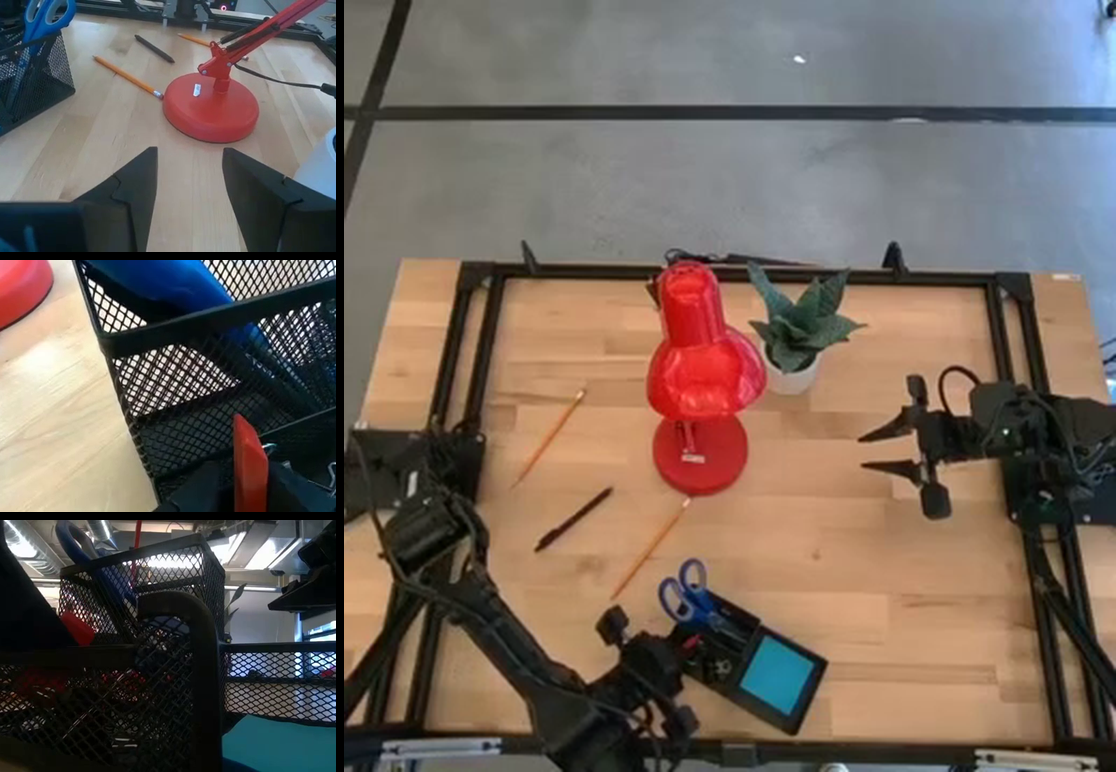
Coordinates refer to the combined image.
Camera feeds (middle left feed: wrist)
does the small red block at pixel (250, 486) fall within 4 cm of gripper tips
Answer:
yes
